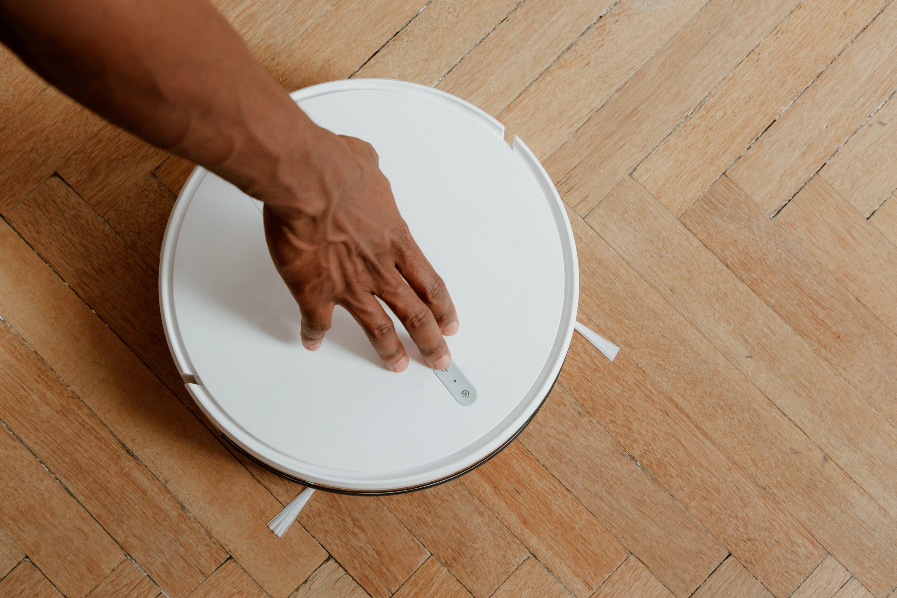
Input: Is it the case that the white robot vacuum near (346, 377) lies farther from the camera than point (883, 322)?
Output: No
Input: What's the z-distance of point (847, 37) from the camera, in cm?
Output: 74.0 centimetres
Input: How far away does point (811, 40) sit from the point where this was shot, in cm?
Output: 73.9 centimetres
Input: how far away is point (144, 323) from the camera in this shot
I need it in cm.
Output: 68.9 centimetres
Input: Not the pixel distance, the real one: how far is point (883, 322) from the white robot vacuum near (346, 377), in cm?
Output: 55.1 centimetres
